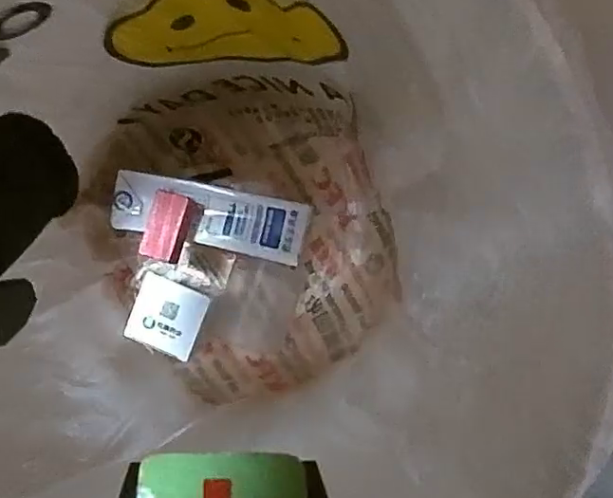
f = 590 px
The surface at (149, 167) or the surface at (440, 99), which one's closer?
the surface at (440, 99)
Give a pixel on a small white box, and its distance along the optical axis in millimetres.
(168, 319), 337 millimeters
